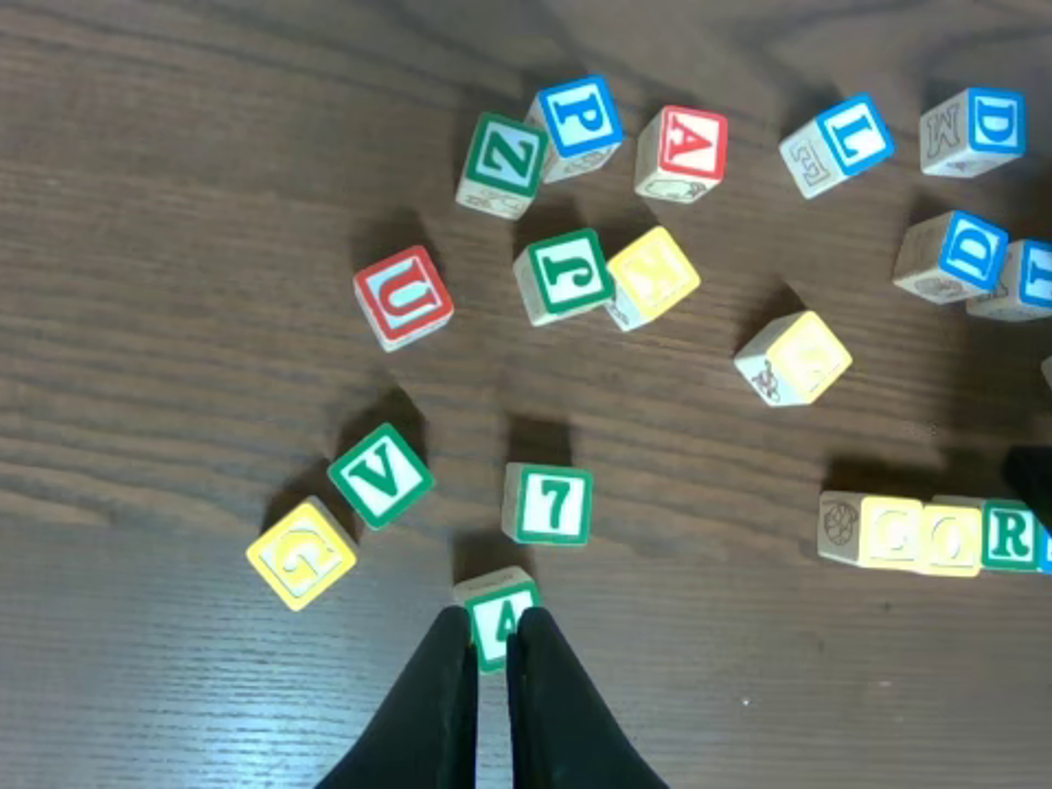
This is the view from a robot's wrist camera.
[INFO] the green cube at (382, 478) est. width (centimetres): 3.0
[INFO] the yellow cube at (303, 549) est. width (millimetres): 33
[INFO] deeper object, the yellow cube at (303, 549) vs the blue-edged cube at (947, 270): blue-edged cube
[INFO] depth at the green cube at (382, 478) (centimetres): 27.1
